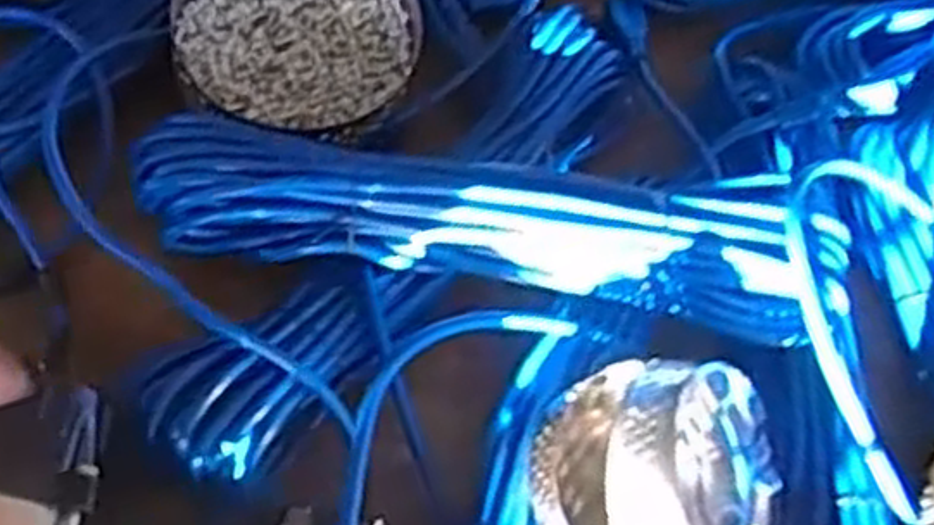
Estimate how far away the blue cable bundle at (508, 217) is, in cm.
60.4
